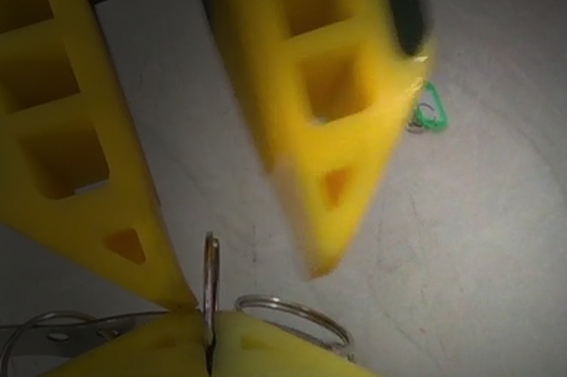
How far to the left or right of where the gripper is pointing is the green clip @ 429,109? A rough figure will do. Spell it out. One hundred forty-nine millimetres right
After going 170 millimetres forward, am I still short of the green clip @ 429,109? Yes
